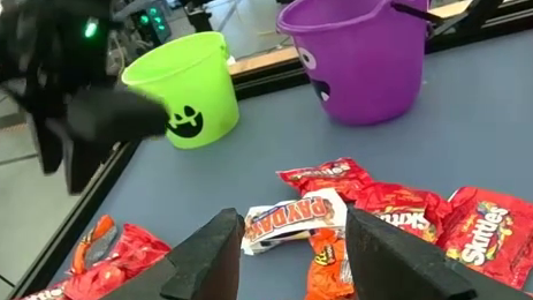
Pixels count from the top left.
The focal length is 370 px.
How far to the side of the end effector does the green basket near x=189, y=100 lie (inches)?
3.9 to the left
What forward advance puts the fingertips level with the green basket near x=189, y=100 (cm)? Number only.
37.1
